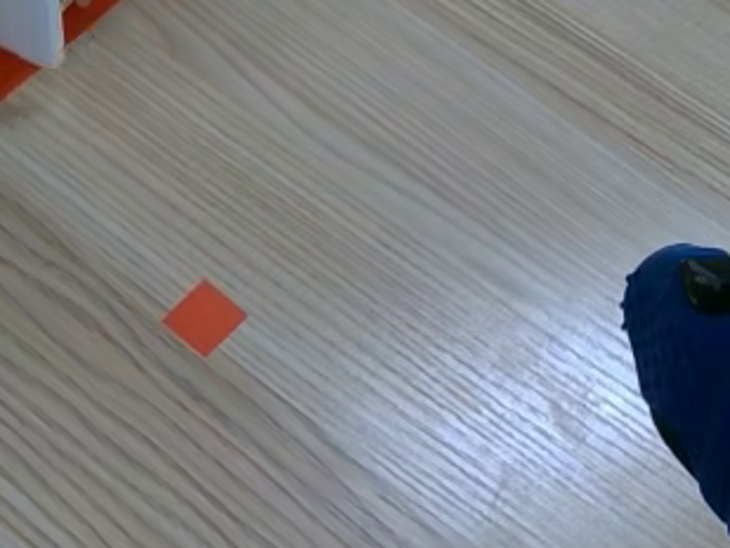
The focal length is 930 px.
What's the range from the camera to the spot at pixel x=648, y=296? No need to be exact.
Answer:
11 cm.
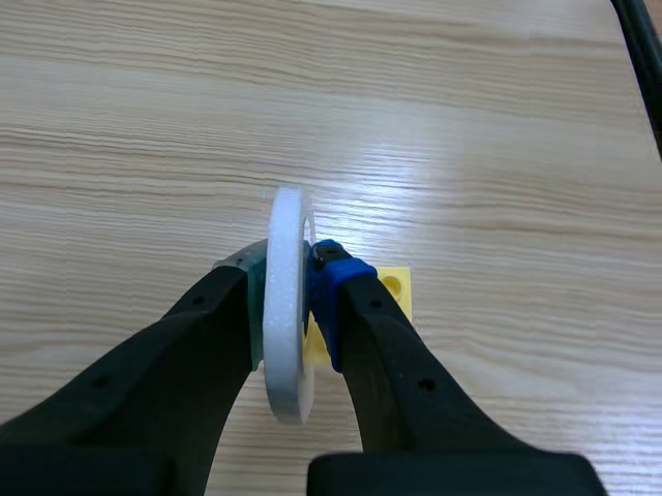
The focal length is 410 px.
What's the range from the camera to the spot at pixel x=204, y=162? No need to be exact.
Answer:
23 cm.
